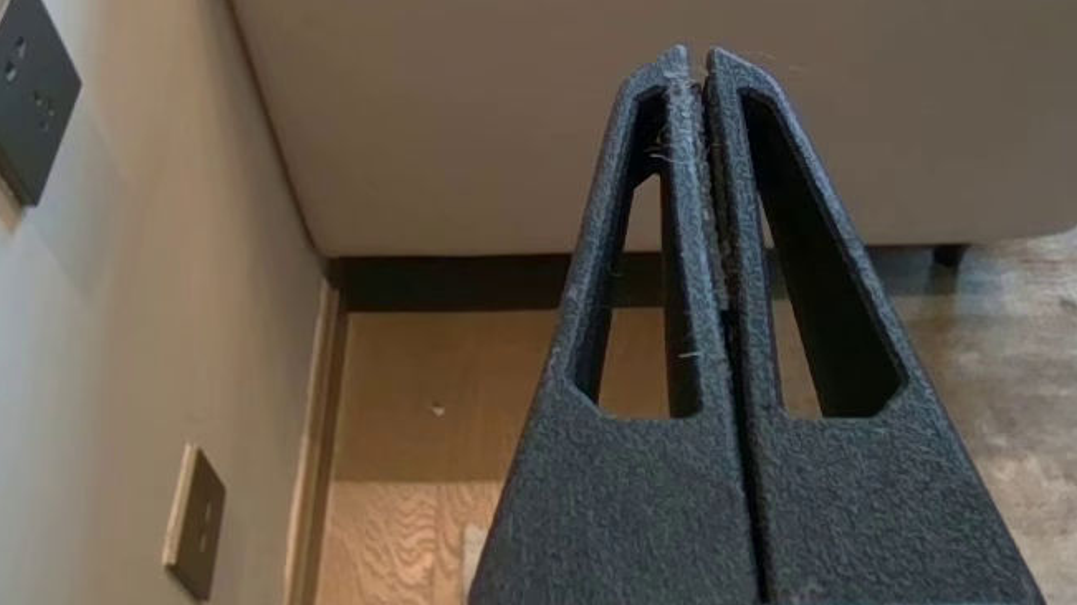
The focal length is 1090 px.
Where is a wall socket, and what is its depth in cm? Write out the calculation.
Pixel: (196, 511)
Edges: (184, 587), (206, 460)
Size in pixels = √((206 - 184)² + (587 - 460)²) = 129 px
Actual size ≈ 8.5 cm
Depth = focal length · actual size / size in pixels = 1090 · 8.5 / 129 = 71.8 cm
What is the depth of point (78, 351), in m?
0.57
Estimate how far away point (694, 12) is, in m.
0.89
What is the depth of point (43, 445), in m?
0.53
